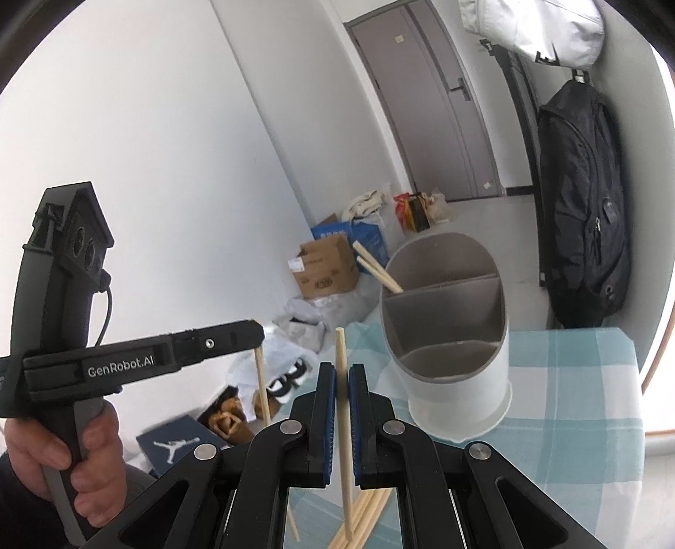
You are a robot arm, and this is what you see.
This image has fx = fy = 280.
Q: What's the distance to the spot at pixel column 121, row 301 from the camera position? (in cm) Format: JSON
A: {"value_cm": 73.6}
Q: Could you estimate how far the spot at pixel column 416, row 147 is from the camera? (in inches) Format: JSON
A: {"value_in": 89.6}
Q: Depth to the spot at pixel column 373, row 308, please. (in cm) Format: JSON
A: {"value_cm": 126.5}
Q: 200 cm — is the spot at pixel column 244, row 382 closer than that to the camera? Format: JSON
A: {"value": true}
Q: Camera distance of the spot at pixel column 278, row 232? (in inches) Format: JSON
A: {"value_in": 51.2}
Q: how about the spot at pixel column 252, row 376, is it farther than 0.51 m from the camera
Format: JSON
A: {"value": true}
